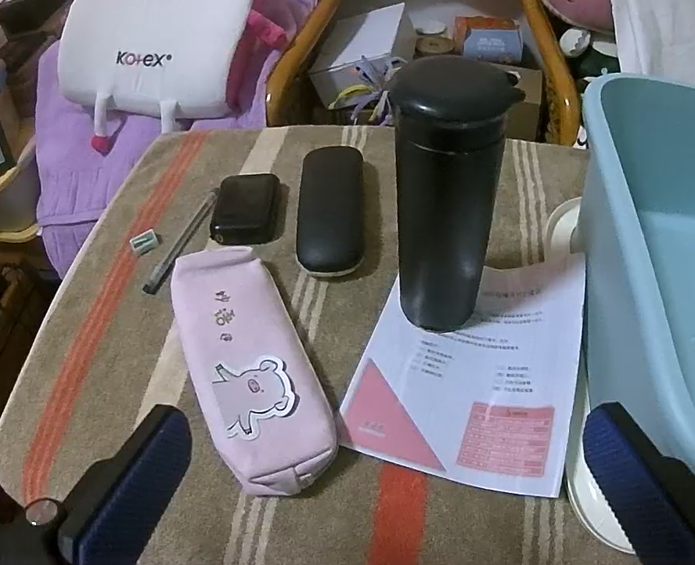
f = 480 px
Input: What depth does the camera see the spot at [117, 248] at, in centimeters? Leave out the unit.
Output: 46.4
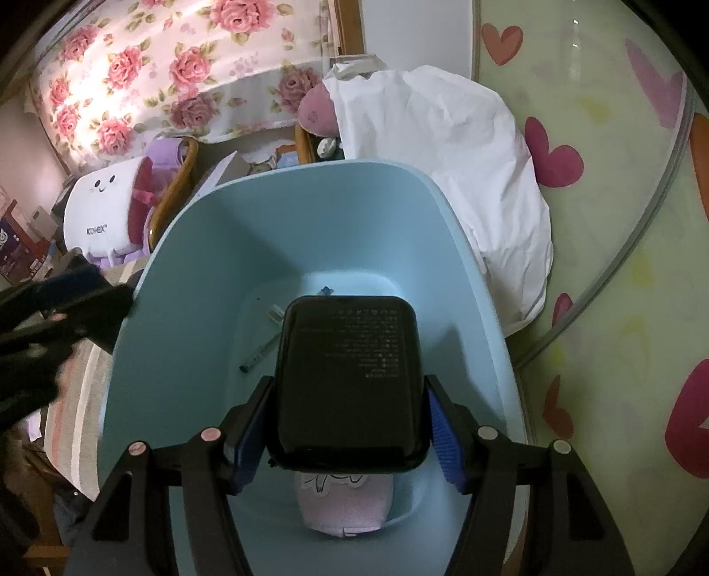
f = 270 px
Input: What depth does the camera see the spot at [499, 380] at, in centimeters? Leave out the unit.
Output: 11.4
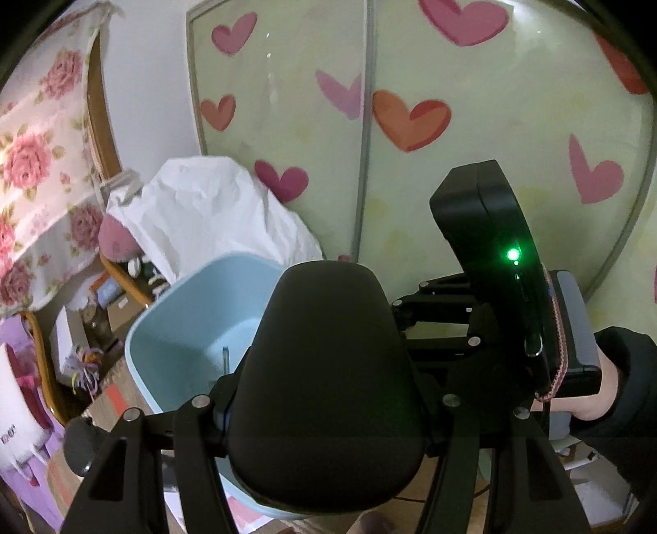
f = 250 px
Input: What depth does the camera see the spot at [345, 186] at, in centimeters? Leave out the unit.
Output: 69.3
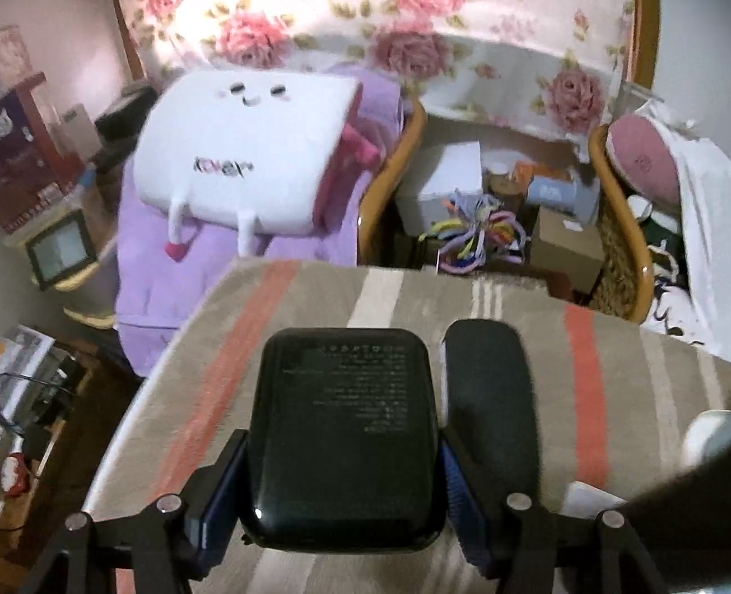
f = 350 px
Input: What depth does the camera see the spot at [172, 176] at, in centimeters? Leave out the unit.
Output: 48.4
